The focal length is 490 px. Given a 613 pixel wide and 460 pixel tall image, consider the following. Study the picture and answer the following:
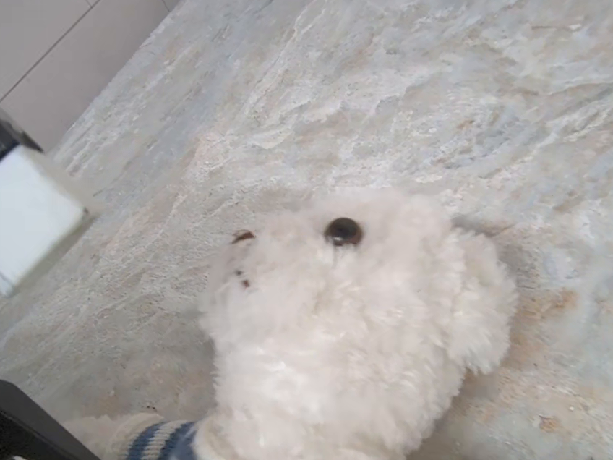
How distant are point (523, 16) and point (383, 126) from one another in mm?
135

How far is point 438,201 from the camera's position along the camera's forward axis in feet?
1.02

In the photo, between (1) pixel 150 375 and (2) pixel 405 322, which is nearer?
(2) pixel 405 322

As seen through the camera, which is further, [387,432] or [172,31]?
[172,31]

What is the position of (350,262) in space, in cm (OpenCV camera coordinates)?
(1.7, 1.3, 18.1)

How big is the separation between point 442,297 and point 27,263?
0.14 m

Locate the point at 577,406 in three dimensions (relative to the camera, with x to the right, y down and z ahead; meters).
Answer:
(0.122, 0.074, 0.200)

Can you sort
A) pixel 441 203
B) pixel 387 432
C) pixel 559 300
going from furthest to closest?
pixel 441 203 → pixel 559 300 → pixel 387 432

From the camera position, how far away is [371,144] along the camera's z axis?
37.5 cm

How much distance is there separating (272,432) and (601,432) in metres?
0.14

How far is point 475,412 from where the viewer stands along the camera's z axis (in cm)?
21.7

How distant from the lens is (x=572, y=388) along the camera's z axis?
0.21 meters

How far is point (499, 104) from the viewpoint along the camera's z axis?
346 mm

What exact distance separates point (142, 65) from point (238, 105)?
0.681 ft

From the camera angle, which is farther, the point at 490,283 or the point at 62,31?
the point at 62,31

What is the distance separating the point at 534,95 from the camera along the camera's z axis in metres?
0.34

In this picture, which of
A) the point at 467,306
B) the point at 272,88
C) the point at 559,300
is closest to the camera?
the point at 467,306

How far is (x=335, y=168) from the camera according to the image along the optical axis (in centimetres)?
37.4

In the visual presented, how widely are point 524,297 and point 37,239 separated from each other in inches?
8.51

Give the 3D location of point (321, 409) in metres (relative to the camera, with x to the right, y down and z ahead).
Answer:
(0.005, 0.058, 0.161)

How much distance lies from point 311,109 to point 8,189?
12.97 inches

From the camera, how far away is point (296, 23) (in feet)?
1.78

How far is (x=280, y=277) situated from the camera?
177 mm
